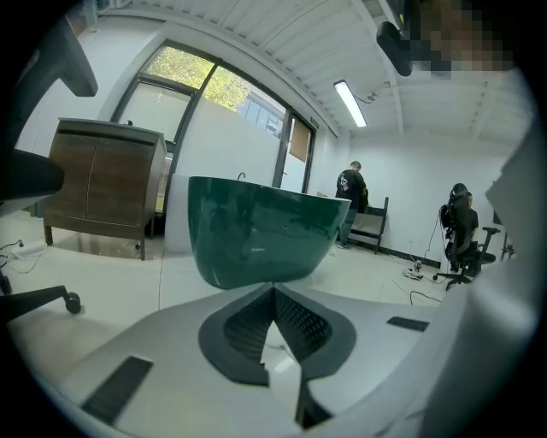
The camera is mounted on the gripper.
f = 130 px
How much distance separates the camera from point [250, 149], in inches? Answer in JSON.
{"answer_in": 89.5}
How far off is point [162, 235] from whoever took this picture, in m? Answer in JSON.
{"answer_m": 1.168}
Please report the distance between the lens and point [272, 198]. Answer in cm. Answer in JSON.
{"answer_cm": 58.4}
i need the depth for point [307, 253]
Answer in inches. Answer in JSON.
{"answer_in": 32.0}
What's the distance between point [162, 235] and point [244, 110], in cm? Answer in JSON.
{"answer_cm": 249.2}
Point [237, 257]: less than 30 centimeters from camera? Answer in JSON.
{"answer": false}
